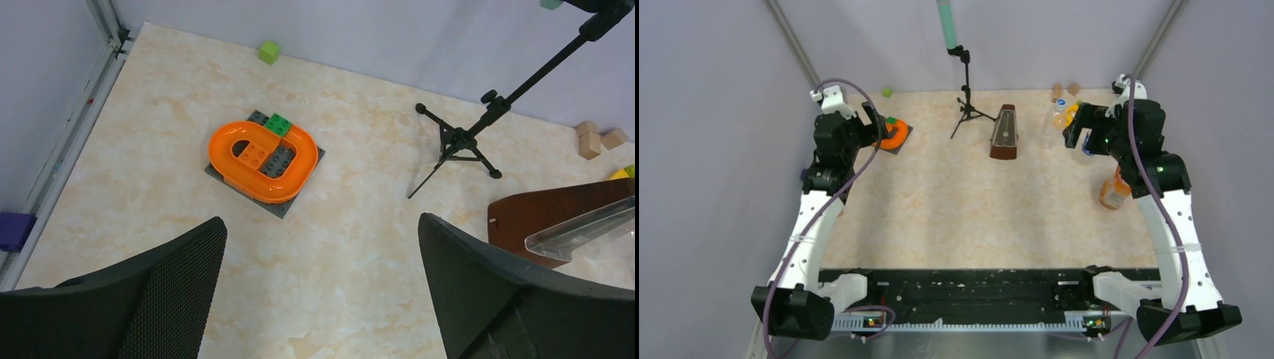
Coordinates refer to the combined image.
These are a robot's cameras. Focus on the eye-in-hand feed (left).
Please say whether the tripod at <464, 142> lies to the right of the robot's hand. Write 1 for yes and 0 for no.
1
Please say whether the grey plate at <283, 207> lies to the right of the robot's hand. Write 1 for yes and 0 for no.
0
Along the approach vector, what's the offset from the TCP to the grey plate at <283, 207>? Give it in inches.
7.1 inches
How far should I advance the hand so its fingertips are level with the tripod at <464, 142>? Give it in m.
0.281 metres
